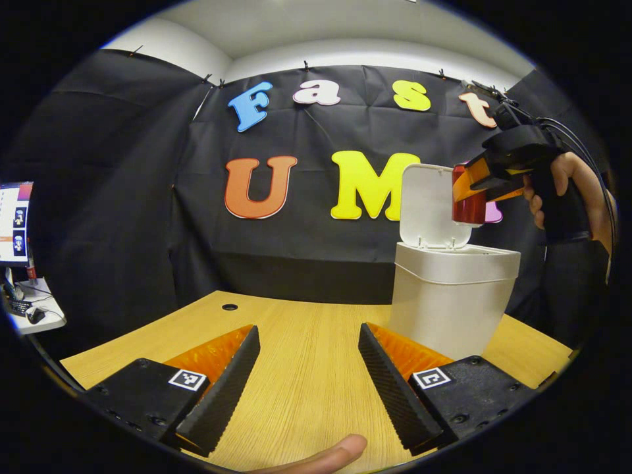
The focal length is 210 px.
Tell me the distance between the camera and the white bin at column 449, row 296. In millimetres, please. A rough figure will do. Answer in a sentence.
Seen from the camera, the white bin at column 449, row 296 lies at a depth of 217 mm.
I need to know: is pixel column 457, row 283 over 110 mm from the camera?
Yes.
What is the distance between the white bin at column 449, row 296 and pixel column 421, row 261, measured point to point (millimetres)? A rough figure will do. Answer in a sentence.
The actual distance between the white bin at column 449, row 296 and pixel column 421, row 261 is close to 67 mm.
